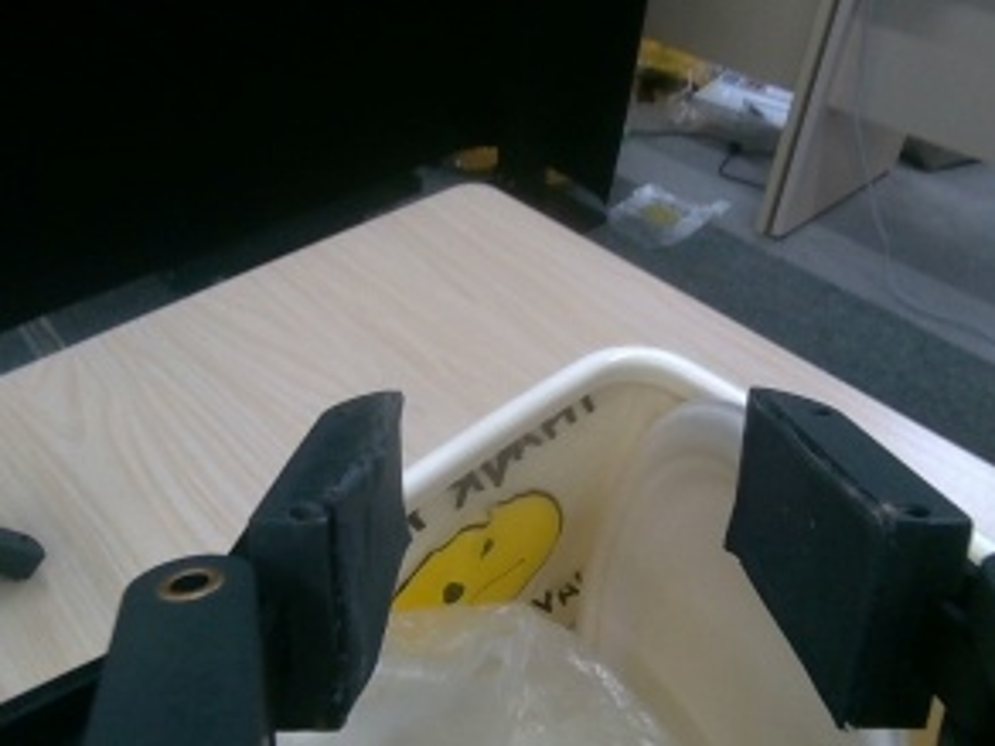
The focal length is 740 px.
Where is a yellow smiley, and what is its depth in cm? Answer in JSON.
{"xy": [485, 563], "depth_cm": 24.9}
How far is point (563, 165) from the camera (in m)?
1.57
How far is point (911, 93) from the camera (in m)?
1.35
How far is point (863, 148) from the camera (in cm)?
169.0
